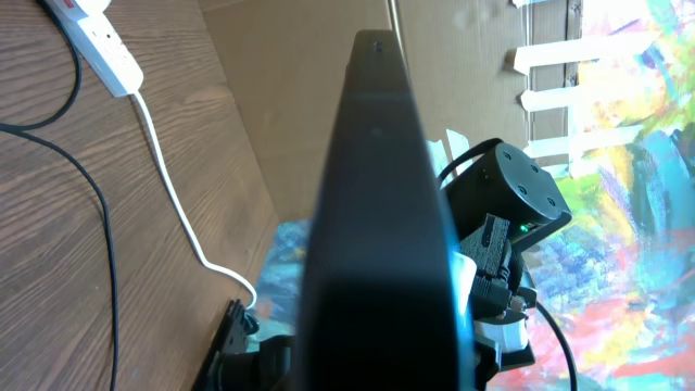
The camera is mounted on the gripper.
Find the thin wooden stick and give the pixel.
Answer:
not in frame
Find the depth of the socket strip. (Unit: m) Number only.
Answer:
0.447
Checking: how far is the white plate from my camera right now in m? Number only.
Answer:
not in the image
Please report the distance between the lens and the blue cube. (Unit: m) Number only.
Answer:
no blue cube in view
Find the cardboard wall and give the pixel.
Answer:
(283, 98)
